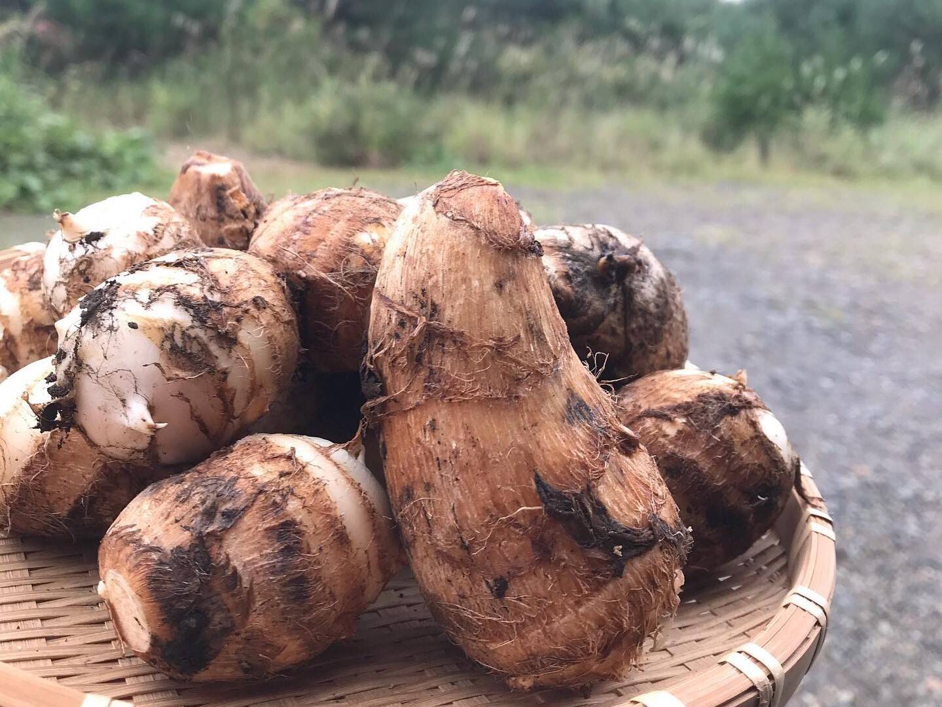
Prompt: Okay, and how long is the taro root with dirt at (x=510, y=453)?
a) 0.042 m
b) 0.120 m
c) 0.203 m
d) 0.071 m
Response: b)

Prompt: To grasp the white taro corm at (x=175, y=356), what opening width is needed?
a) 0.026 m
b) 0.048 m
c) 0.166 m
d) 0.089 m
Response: b)

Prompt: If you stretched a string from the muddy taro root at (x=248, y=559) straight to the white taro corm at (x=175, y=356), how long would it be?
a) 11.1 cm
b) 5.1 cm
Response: b)

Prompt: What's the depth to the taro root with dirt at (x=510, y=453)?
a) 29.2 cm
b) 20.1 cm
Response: a)

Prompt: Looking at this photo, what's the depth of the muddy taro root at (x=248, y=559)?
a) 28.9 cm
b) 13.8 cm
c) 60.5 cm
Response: a)

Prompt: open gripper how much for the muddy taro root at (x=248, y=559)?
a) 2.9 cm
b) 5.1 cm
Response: b)

